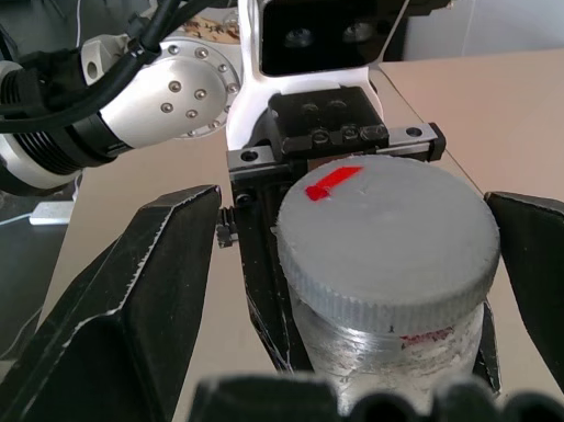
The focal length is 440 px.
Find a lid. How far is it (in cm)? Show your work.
Location: (387, 236)
Opposite edges: (279, 244), (498, 244)
Span in pixels = 498 - 279 = 219 px
True span ≈ 4.4 cm
Depth = focal length · true span / span in pixels = 440 · 4.4 / 219 = 8.8 cm
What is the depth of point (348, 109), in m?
0.146
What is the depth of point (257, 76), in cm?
14.9
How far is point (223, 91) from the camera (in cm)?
21.0
